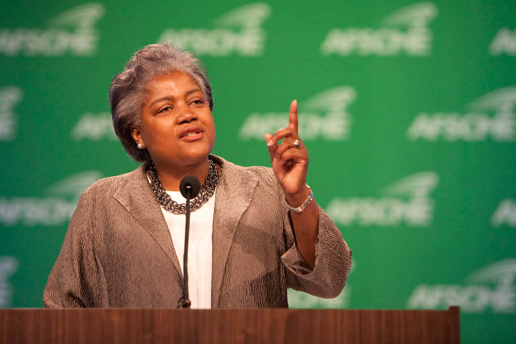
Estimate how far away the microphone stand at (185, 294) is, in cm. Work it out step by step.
Edge pixels: (187, 192), (187, 308)
True size ≈ 21.3 cm
Apparent size = 308 - 192 = 116 px
Focal length ≈ 3890 px
Depth = focal length · true size / apparent size = 3890 · 21.3 / 116 = 714.3 cm
